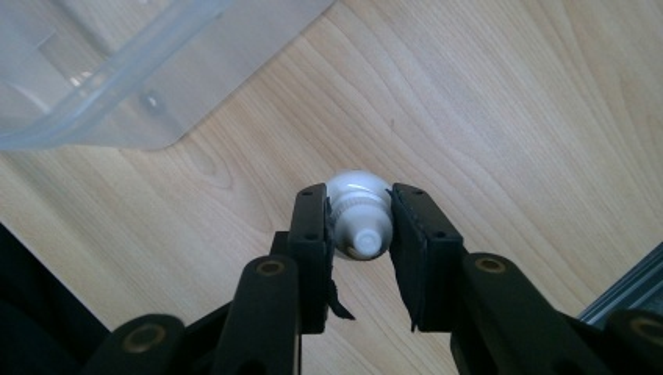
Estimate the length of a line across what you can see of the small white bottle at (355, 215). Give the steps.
Physical size: about 1.7 cm
Edges: (332, 215), (391, 215)
Size in pixels = 391 - 332 = 59 px
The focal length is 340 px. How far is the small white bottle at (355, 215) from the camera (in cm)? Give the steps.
Depth = focal length * physical size / size in pixels = 340 * 1.7 / 59 = 9.8 cm
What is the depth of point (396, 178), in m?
0.22
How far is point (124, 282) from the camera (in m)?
0.21
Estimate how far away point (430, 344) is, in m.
0.22
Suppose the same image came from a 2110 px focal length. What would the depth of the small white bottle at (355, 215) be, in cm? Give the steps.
Depth = focal length * physical size / size in pixels = 2110 * 1.7 / 59 = 60.8 cm
